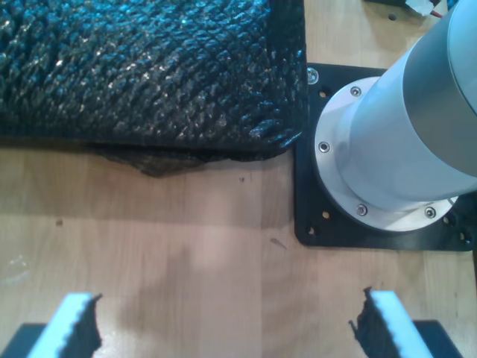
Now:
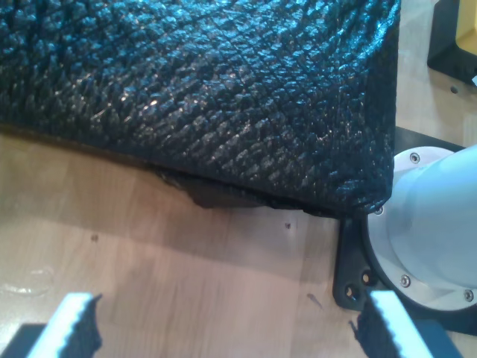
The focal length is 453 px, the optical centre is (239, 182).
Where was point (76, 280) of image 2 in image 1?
[49, 264]
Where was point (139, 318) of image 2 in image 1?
[113, 287]
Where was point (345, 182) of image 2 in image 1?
[258, 123]
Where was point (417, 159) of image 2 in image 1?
[358, 92]
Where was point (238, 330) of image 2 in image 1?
[208, 283]
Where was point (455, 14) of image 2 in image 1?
out of view
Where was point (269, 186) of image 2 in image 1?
[183, 141]
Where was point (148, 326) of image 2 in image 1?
[123, 293]
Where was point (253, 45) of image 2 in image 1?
[147, 12]
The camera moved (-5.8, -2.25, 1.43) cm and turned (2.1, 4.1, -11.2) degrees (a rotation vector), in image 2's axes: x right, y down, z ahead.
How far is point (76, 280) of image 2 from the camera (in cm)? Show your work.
In image 1: (49, 264)
Lens distortion: small
With the camera's turn undone = (49, 264) rotated by (-2.1, -4.1, 11.2) degrees = (-6, 241)
Parallax in x = -6 - 76 = -82 px
Pixels from centre = -6 - 239 = -245 px
Depth = (focal length * move right - pixels from centre * move ahead) / parallax = (453 * (-5.8) - (-245) * 1.43) / (-82) = (-2627.4 - (-350.35)) / (-82) = -2277.05 / (-82) = 27.8 cm
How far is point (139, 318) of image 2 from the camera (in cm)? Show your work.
In image 1: (113, 287)
Lens distortion: small
With the camera's turn undone = (113, 287) rotated by (-2.1, -4.1, 11.2) degrees = (56, 277)
Parallax in x = 56 - 139 = -83 px
Pixels from centre = 56 - 239 = -183 px
Depth = (focal length * move right - pixels from centre * move ahead) / parallax = (453 * (-5.8) - (-183) * 1.43) / (-83) = (-2627.4 - (-261.69)) / (-83) = -2365.71 / (-83) = 28.5 cm
